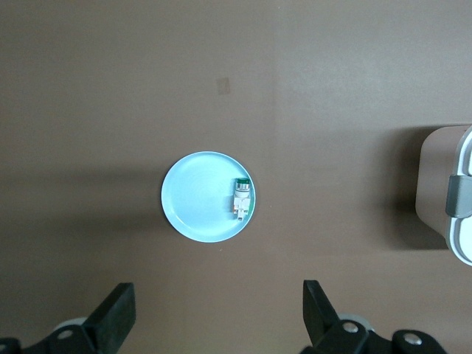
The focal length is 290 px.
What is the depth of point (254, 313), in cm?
63.1
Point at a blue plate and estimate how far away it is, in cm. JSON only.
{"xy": [196, 196], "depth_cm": 57.6}
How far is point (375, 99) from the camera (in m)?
0.54
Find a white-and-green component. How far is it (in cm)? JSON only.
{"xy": [241, 199], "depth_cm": 54.5}
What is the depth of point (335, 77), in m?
0.53
